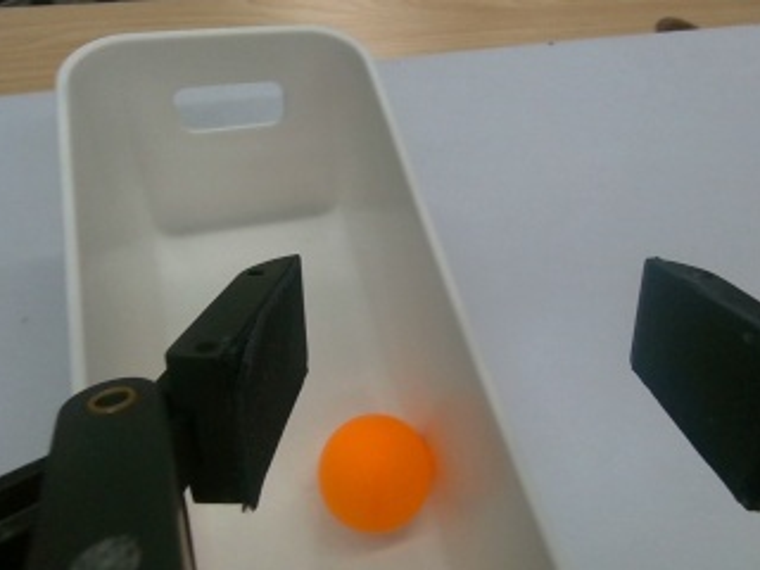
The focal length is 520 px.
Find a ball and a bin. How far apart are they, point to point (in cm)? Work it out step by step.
Ball: pixel (376, 471), depth ≈ 18.2 cm
Bin: pixel (117, 155), depth ≈ 19.1 cm
Gap across the image ≈ 15.0 cm
Depth gap = 19.1 - 18.2 = 0.9 cm
Distance = sqrt(gap across the image^2 + depth gap^2) = sqrt(15.0^2 + 0.9^2) = 15.0 cm
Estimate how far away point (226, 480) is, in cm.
7.3
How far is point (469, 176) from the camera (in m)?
0.29
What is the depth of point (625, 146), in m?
0.33
